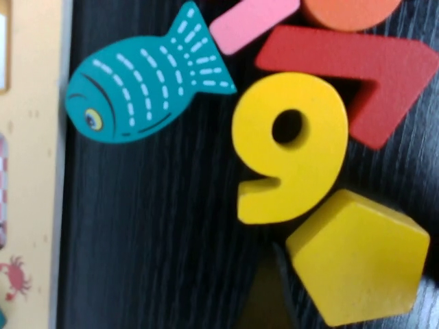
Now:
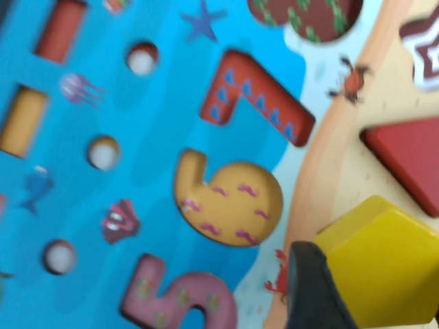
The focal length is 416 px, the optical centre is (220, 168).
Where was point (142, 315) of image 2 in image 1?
out of view
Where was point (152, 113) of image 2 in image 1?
out of view
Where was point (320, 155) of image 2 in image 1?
out of view
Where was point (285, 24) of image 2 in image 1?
out of view
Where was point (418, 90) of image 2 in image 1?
out of view
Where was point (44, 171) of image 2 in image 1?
out of view
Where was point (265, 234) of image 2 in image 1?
out of view
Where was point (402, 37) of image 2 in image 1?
out of view
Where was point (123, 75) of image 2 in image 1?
out of view
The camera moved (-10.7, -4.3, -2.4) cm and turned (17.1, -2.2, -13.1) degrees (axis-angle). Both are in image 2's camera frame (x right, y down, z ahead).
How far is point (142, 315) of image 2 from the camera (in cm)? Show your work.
In image 1: out of view, so can't triangulate
Depth ≈ 14.0 cm
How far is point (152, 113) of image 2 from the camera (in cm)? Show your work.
In image 1: out of view, so can't triangulate
Depth ≈ 14.6 cm
